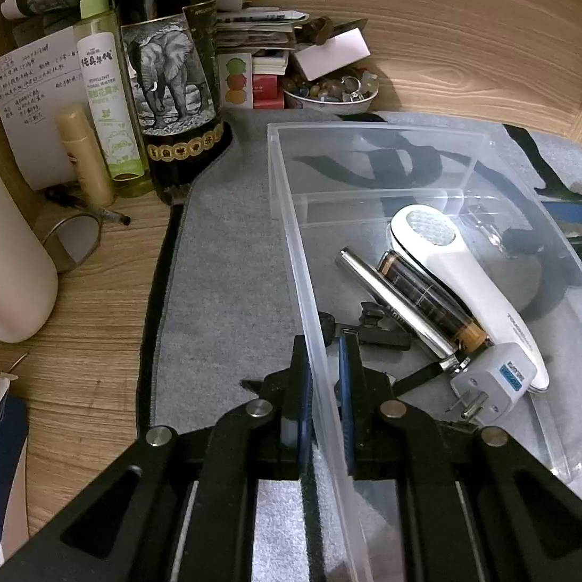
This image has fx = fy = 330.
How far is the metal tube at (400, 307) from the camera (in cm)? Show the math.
True size ≈ 9.3 cm
Edges: (340, 251), (453, 357)
Apparent size = sqrt((453 - 340)^2 + (357 - 251)^2) = 155 px
Depth = focal length * true size / apparent size = 330 * 9.3 / 155 = 19.8 cm
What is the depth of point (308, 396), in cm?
8.8
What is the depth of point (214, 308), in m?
0.190
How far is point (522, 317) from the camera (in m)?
0.205
